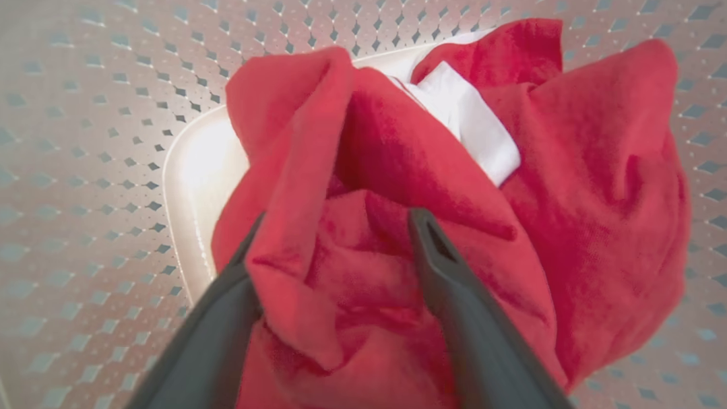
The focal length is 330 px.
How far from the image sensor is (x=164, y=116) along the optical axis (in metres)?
0.161

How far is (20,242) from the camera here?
0.116 m

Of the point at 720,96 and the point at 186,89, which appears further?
the point at 720,96

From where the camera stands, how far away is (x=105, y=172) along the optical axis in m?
0.153

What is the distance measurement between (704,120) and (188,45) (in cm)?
33.8

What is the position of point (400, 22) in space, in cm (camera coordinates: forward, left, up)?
(16.1, -1.8, 9.1)

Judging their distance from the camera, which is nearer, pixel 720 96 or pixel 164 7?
pixel 164 7

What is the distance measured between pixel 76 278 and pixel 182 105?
0.092 m

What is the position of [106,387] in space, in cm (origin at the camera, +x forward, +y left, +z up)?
(13.4, 10.9, -7.8)

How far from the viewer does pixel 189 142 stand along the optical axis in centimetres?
19.0

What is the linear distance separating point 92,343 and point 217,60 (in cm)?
13.5

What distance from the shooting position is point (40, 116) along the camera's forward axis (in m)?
0.114

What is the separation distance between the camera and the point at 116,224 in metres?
0.164

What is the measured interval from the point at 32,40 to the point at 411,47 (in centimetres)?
16.4

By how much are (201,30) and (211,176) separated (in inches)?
3.93

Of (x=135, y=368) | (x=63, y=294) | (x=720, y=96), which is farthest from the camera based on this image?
(x=720, y=96)

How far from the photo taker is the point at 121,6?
100 millimetres

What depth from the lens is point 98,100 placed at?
0.129 meters

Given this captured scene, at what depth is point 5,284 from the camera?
108 millimetres

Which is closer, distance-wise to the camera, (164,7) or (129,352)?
(164,7)

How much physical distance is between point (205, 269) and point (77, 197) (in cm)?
8.1

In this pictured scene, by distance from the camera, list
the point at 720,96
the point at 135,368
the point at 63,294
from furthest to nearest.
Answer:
the point at 720,96 > the point at 135,368 > the point at 63,294

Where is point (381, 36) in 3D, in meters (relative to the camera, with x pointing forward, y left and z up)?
(0.167, -0.009, 0.087)
